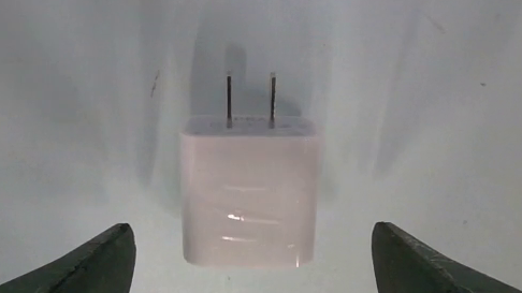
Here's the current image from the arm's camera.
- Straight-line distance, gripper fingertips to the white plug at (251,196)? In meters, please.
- 0.018 m
